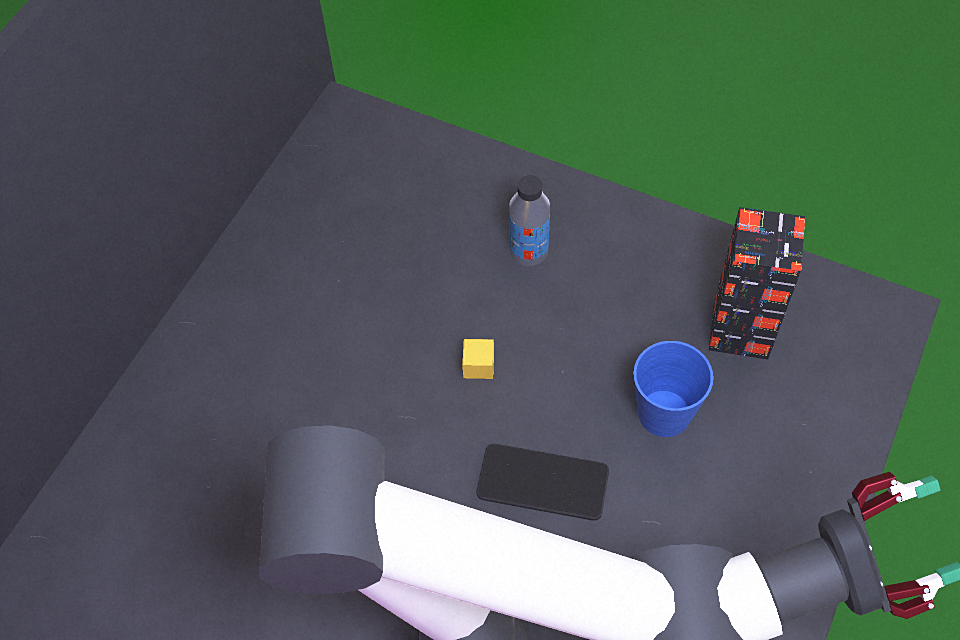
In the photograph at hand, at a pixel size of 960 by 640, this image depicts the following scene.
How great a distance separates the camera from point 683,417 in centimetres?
136.4

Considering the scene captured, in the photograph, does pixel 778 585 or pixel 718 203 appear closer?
pixel 778 585

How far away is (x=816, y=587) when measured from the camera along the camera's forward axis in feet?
3.184

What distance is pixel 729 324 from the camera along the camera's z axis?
4.673ft

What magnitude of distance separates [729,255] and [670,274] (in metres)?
0.167

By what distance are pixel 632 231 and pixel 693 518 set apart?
0.404 meters

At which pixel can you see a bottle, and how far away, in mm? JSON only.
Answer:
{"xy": [529, 222], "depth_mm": 1473}

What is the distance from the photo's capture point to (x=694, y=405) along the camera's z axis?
4.391ft

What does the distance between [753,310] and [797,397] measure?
0.455ft

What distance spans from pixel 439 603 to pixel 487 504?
34.4 cm

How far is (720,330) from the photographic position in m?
1.440

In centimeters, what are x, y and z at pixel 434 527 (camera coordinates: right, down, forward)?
(-3.5, 15.9, 91.6)

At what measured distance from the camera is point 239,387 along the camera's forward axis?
4.850 ft

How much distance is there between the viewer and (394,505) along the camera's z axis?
912 mm

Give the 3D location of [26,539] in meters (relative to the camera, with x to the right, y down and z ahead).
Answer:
(-0.525, 0.254, 1.385)

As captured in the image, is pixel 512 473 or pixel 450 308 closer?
pixel 512 473

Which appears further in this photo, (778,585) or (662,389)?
(662,389)

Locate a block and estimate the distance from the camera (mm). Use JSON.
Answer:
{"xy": [478, 358], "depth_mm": 1448}

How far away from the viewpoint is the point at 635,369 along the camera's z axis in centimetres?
136.4
